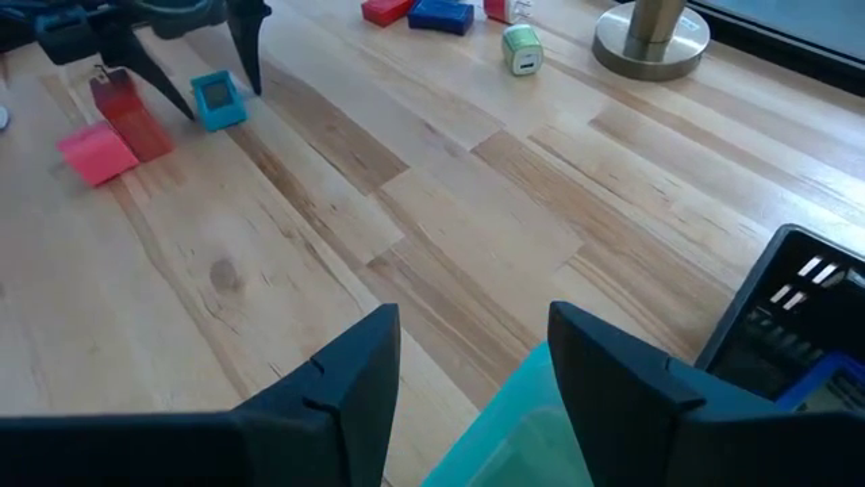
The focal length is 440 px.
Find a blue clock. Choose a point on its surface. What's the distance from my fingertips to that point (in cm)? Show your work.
Where the fingertips would meet: pixel (485, 316), depth ≈ 10.9 cm
Blue clock: pixel (220, 108), depth ≈ 37.0 cm
Forward = object depth − fingertip depth = 37.0 − 10.9 = 26.1 cm
Right of the fingertips ≈ -19.9 cm
Down from the fingertips ≈ -13.2 cm
Total distance = √(forward² + right² + down²) = √(26.1² + (-19.9)² + (-13.2)²) = 35.4 cm
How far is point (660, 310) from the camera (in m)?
0.259
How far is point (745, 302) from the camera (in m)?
0.205
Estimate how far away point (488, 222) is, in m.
0.305
